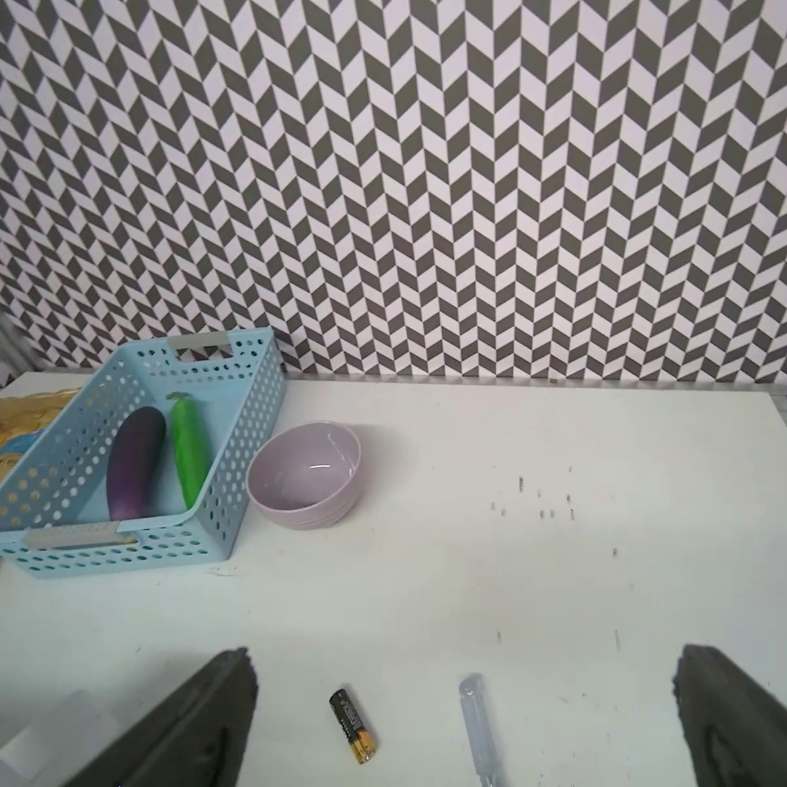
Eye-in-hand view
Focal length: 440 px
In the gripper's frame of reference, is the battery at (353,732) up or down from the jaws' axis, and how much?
Looks like 25.5 cm down.
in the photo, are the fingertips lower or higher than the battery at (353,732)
The fingertips are higher in the photo.
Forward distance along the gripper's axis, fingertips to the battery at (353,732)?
The battery at (353,732): 12.4 cm.
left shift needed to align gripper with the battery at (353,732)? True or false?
true
